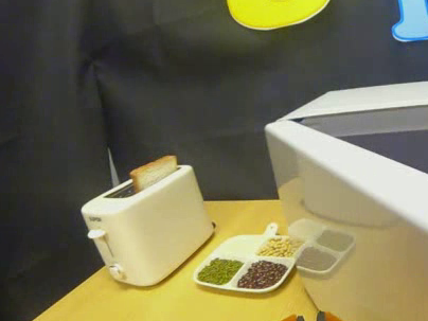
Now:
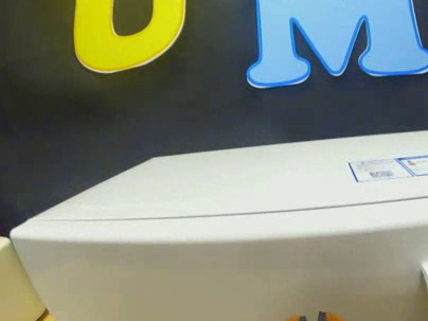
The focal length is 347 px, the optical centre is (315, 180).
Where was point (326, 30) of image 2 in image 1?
out of view
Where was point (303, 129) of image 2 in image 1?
out of view
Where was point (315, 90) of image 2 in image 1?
out of view
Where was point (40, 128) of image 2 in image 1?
[197, 80]
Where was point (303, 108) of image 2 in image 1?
out of view
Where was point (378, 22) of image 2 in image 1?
out of view
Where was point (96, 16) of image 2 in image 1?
out of view
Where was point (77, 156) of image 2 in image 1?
[238, 102]
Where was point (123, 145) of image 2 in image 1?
[284, 91]
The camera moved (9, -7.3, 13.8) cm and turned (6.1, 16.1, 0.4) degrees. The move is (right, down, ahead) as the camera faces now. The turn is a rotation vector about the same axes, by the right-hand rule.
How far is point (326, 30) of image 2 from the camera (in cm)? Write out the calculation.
In image 1: out of view, so can't triangulate
Estimated depth ≈ 56.7 cm
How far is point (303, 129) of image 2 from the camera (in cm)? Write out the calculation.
In image 1: out of view, so can't triangulate
Estimated depth ≈ 61.2 cm
